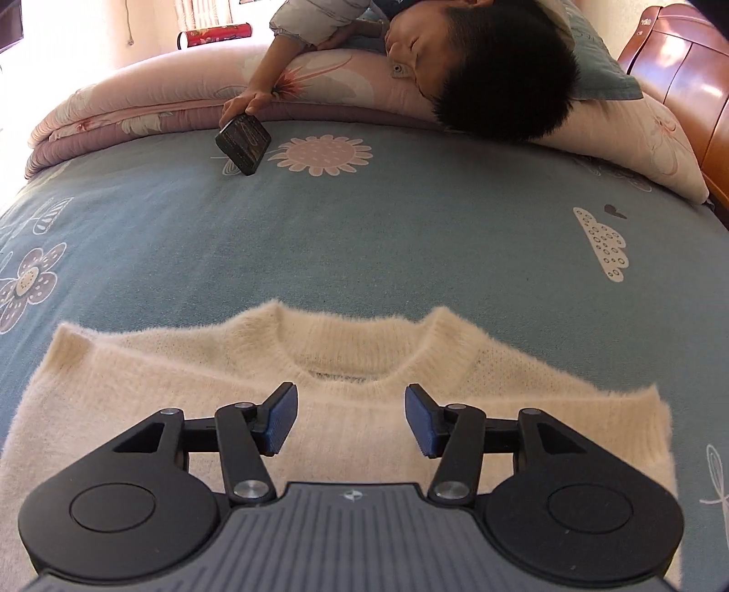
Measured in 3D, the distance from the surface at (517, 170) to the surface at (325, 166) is 11.0 in.
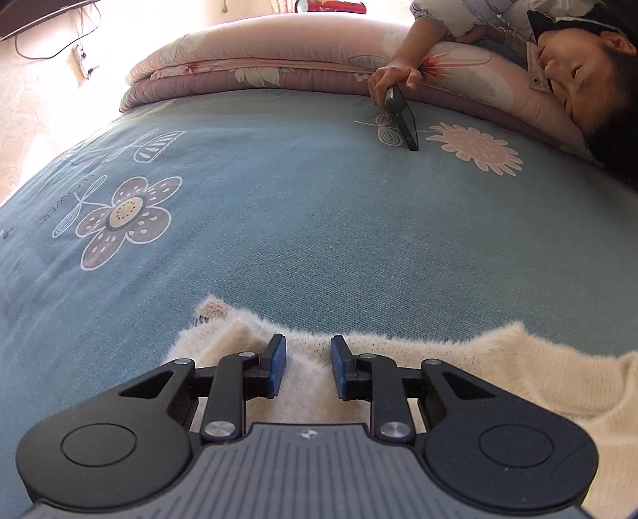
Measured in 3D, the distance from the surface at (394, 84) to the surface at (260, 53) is 15.2 in.
